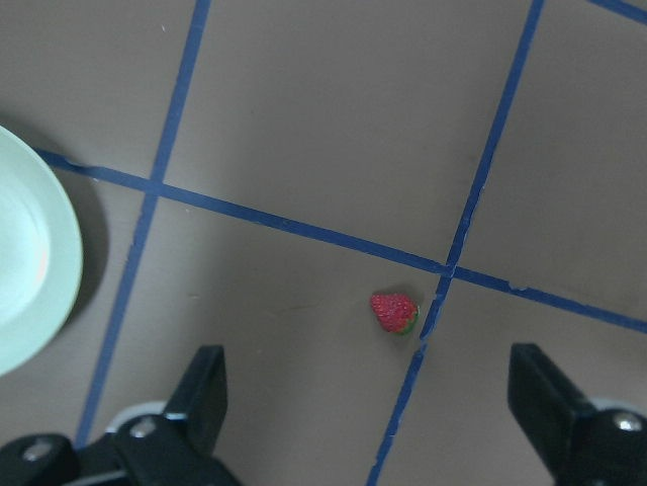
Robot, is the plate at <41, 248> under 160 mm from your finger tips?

No

